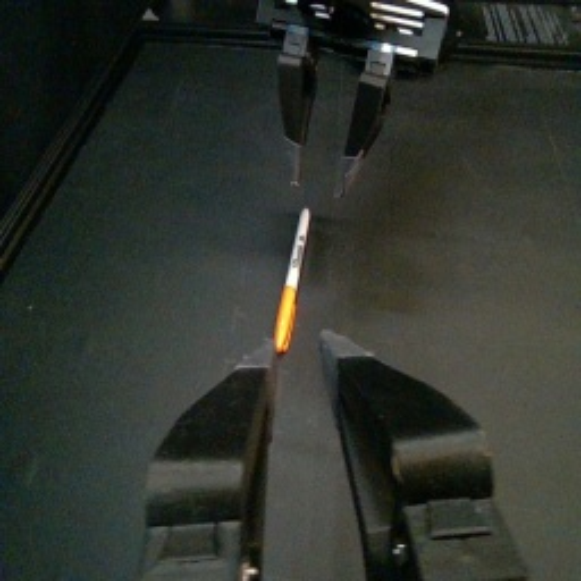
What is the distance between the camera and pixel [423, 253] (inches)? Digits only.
14.5
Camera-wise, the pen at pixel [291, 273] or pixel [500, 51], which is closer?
pen at pixel [291, 273]
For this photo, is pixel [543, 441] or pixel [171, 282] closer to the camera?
pixel [543, 441]
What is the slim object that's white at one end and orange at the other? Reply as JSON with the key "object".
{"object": "marker pen"}
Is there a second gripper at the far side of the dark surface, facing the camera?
Yes, there is one at the top.
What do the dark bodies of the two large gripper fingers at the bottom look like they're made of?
They look like they're made of black plastic.
